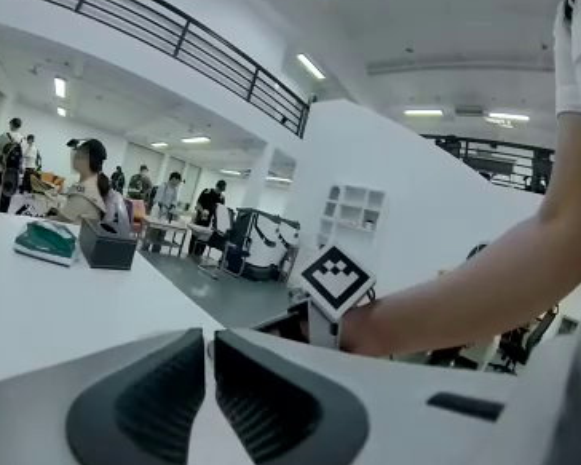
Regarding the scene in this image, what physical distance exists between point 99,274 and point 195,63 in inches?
152.39

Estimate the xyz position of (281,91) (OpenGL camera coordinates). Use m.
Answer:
(-0.043, 3.012, -4.815)

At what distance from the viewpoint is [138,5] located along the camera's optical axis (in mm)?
1990

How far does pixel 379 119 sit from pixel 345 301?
465.1 centimetres

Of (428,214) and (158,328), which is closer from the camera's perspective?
(158,328)

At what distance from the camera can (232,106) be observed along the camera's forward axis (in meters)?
3.561

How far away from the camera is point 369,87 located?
22.406 ft

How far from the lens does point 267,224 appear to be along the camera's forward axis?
12.428 ft

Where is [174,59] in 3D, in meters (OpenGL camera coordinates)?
(-1.452, 2.445, -2.603)

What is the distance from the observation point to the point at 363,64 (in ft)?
20.655

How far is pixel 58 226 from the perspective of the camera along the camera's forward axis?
0.437 metres

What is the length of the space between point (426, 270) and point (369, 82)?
597.3 cm

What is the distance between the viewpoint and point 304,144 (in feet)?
16.037

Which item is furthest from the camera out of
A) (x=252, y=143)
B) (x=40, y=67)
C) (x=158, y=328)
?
(x=252, y=143)

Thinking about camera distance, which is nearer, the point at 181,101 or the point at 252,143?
the point at 181,101

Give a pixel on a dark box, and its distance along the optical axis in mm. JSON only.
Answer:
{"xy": [107, 250], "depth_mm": 509}

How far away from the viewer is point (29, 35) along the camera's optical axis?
1.134 meters

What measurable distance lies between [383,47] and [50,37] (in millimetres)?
6930
